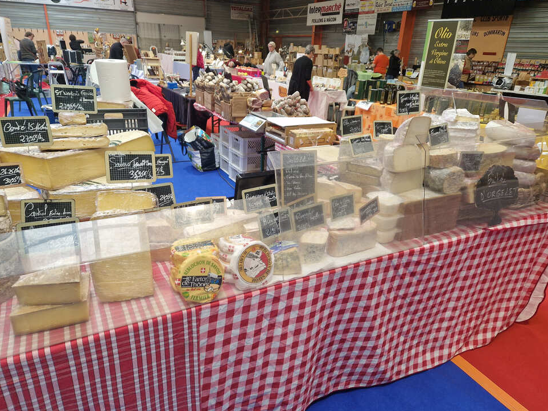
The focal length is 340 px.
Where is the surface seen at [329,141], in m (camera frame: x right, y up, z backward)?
(0.65, 0.75, -4.03)

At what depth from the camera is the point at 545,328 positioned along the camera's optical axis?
102 inches

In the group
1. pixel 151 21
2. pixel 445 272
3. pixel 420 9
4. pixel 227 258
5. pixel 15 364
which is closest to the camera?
pixel 15 364

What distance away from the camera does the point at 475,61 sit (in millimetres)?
10881

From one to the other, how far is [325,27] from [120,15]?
35.7 ft

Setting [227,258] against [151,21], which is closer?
[227,258]

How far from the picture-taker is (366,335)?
1.91 m

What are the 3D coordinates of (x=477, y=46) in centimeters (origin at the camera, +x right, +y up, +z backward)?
(637, 495, -1067)

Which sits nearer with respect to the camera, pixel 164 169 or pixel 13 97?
pixel 164 169

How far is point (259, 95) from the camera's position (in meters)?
5.15

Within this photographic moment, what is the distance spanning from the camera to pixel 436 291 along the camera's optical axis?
2043 millimetres

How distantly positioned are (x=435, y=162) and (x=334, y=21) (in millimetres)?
16796

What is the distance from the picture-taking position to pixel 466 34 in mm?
3489

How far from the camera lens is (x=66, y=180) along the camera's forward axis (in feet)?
5.87

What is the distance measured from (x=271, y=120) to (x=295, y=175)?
2768 millimetres

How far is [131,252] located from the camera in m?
1.31

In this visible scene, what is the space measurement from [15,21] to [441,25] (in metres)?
20.3

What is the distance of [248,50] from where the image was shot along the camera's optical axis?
19.5 meters

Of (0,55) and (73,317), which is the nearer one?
(73,317)

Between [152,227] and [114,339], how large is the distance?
0.46 meters

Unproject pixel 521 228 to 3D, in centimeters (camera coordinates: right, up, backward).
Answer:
(159, -15, -219)

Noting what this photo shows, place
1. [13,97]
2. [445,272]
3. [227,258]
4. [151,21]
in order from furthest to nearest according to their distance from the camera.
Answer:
[151,21]
[13,97]
[445,272]
[227,258]

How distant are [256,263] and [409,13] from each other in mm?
14501
